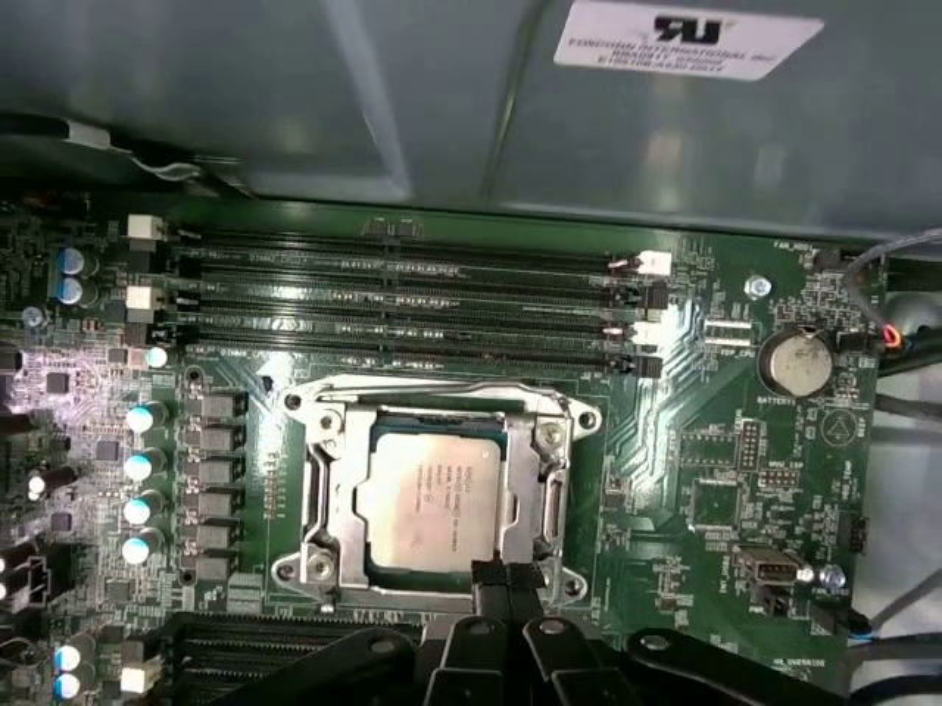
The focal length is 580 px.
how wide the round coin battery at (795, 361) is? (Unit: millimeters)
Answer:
About 23 millimeters.
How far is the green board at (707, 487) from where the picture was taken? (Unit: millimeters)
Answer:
Roughly 191 millimeters.
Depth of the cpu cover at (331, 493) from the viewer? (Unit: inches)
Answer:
Approximately 7.1 inches.
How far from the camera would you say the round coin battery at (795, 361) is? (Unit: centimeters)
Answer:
Its depth is about 18.3 centimeters.
